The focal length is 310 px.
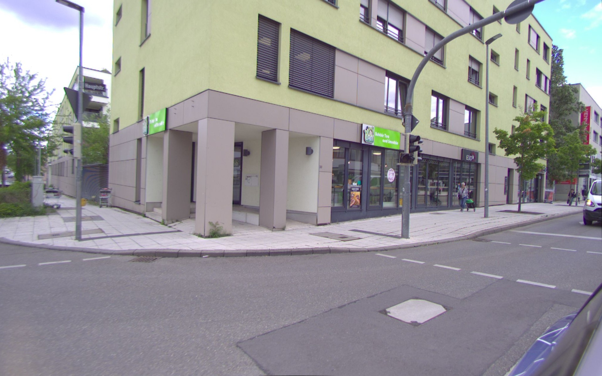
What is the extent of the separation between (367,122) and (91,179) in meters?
24.3

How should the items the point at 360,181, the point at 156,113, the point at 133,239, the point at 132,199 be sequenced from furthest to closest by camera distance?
the point at 132,199 → the point at 360,181 → the point at 156,113 → the point at 133,239

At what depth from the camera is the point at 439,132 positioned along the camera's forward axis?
656 inches

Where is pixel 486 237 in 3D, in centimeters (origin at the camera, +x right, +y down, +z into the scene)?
(579, 156, 950)

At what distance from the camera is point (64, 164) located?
4836 cm

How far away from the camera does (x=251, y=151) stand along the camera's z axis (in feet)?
43.6

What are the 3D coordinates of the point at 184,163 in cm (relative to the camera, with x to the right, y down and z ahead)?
(-410, -75, 1136)

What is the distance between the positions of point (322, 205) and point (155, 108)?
7.44m

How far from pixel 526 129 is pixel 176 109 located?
17981mm

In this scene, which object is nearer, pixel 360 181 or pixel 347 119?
pixel 347 119

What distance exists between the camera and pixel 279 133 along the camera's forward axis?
1008 cm

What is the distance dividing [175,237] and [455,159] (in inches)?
647

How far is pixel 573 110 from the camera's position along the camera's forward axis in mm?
39131

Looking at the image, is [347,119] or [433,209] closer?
[347,119]

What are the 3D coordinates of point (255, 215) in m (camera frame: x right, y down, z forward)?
(-1.44, 1.05, 10.84)

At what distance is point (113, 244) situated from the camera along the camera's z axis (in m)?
7.56

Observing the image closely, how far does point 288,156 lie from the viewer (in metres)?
12.2

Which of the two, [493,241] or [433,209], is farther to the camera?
[433,209]

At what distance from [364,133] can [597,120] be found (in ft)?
181

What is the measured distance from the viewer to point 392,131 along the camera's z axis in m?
13.9

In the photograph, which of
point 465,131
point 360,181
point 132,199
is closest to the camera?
point 360,181

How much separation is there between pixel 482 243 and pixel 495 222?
4.40m

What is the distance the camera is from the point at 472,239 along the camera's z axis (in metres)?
9.00
